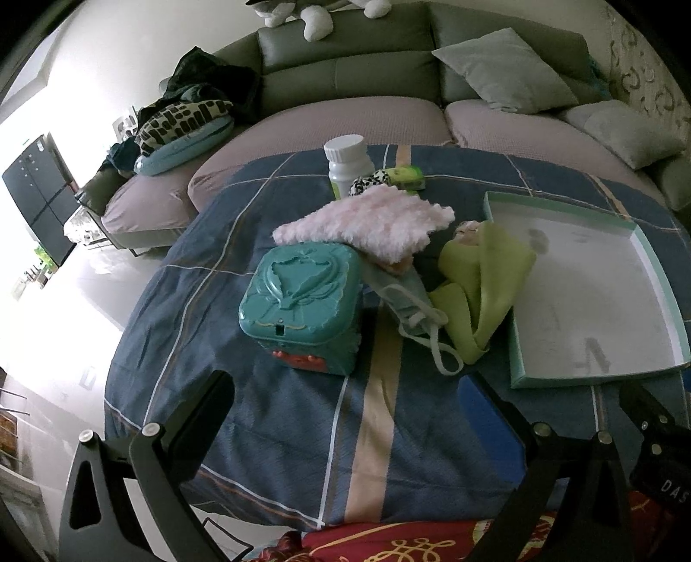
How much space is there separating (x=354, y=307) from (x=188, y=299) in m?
0.23

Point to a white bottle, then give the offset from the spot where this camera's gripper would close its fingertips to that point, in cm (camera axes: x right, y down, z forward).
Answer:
(348,164), offset (0.5, -18.9, 15.1)

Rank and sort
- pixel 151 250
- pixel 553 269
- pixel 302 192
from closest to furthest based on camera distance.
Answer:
pixel 553 269, pixel 302 192, pixel 151 250

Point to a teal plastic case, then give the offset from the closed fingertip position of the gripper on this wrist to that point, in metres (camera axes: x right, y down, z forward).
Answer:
[302, 298], offset (-0.026, -0.034, 0.036)

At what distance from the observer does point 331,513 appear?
0.472 ft

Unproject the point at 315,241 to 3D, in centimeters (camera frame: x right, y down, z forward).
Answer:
(-2.3, -4.5, 20.7)

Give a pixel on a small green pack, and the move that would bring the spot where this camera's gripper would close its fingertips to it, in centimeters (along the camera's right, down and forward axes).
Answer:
(408,177), offset (8.8, -19.9, 20.0)

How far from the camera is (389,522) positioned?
0.13 meters

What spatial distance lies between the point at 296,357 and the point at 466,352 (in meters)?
0.13

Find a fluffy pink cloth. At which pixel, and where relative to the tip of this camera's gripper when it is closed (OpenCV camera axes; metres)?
(367,223), offset (0.016, -0.085, 0.045)

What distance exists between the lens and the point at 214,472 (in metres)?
0.17

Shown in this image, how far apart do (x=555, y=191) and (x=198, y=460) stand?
1.681 feet

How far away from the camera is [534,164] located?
36.3 centimetres

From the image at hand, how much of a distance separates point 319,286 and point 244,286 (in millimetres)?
158

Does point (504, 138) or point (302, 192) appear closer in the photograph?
point (302, 192)

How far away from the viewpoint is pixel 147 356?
0.25 meters

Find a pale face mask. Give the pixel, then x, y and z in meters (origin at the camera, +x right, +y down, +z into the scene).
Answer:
[410, 303], at (0.049, 0.004, 0.192)

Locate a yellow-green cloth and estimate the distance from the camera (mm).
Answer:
[480,277], 195 mm

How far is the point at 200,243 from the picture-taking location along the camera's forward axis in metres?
0.34

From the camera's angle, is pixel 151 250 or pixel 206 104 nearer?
pixel 206 104

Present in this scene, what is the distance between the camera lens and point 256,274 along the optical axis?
0.19 meters

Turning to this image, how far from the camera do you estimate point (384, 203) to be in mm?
181

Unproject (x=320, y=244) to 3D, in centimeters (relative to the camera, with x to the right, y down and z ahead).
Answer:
(-1.8, -4.0, 19.5)
